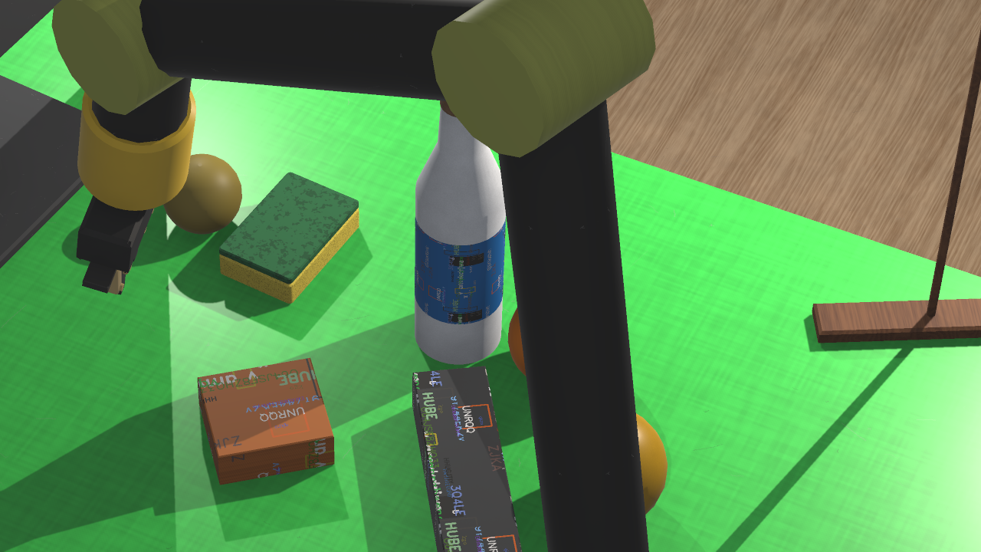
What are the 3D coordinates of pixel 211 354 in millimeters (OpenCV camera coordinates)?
(-190, 54, 1976)

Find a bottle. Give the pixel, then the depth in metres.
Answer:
(459, 248), 1.894 metres

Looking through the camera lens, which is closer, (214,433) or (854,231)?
(214,433)

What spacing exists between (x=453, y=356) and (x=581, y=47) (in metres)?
0.731

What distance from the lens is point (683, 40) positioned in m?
3.526

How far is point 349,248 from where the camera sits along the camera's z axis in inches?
80.75

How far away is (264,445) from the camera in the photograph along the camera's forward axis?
1881 millimetres

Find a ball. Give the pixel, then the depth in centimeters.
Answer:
(206, 196), 201.7 centimeters

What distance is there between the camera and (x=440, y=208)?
1.876 m

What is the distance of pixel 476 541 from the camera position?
1.822 m

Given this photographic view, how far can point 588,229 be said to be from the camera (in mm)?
1322

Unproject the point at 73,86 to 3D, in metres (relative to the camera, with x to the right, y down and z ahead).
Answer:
(-0.312, -0.142, 2.163)

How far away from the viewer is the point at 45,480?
1.894m

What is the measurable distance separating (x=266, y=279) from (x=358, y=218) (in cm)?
9.1

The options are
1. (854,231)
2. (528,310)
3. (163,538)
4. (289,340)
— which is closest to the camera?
(528,310)

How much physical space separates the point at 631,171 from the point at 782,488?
314 millimetres

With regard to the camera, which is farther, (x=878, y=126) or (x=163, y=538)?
(x=878, y=126)

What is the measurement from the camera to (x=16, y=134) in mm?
2110

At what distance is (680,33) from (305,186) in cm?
154.1
